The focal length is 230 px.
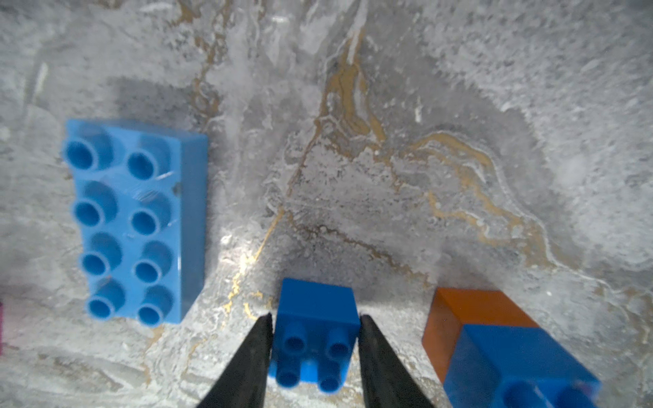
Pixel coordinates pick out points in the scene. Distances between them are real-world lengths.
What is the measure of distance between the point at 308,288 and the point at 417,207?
55 millimetres

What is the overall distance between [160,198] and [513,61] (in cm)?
12.4

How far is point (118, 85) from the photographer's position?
7.8cm

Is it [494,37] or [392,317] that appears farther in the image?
[392,317]

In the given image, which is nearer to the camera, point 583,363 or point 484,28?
point 484,28

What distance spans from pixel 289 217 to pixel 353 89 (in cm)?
5.0

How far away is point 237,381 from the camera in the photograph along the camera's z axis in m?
0.063

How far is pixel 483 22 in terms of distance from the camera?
75 mm

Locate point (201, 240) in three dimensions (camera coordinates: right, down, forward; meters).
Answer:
(-0.046, 0.015, 0.090)

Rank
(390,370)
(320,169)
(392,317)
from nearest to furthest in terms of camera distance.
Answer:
(390,370) < (320,169) < (392,317)

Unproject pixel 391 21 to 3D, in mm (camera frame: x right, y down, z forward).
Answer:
(24, -54, 74)

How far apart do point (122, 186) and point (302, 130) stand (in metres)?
0.059

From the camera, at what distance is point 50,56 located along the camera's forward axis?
0.075 m

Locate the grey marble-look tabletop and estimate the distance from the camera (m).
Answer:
[388,176], 0.089 m

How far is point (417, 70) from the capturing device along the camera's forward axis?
0.258 ft

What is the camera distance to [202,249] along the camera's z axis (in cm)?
9.3

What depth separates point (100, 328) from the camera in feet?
0.349

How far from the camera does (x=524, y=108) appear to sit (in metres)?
0.083
